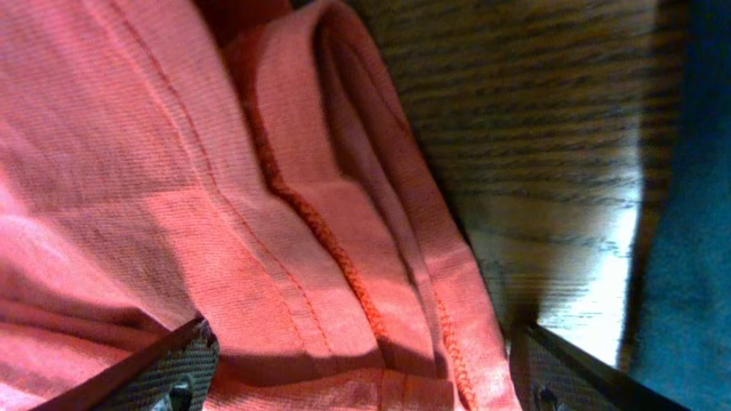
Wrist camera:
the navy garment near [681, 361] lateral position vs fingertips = Right 0.069m.
